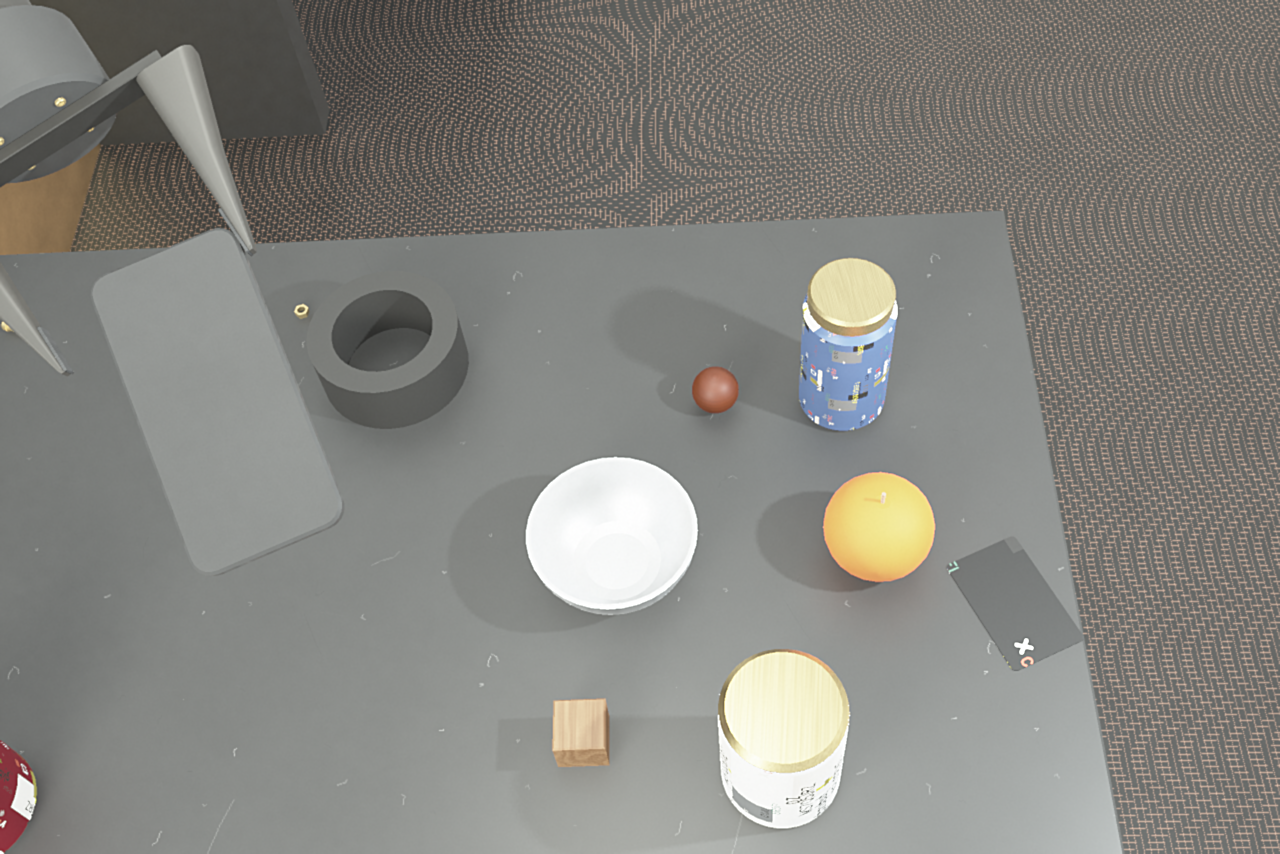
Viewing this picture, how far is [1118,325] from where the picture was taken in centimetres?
214.1

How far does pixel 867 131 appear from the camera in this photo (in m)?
2.402

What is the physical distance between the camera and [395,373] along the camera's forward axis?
999 millimetres

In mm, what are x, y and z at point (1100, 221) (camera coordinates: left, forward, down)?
(-755, 2256, -337)

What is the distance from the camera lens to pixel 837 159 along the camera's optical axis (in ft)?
7.778

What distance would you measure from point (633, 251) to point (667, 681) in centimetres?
37.0

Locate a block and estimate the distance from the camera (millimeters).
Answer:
[581,732], 857 millimeters

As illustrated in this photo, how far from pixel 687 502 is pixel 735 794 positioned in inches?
7.73

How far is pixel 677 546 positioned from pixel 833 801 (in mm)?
198

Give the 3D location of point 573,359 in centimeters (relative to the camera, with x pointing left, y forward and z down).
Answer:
(5.1, 105.4, -5.2)

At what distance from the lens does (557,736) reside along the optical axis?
856 mm

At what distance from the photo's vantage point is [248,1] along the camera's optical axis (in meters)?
2.234

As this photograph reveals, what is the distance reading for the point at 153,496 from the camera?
1.013 meters

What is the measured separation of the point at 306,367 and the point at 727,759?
1.558ft

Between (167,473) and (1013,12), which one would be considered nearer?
(167,473)

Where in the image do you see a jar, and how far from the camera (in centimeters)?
(846, 343), 90.9 centimeters

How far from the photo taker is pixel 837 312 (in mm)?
900

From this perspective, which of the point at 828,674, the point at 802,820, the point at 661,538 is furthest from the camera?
the point at 661,538

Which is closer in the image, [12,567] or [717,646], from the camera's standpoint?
[717,646]
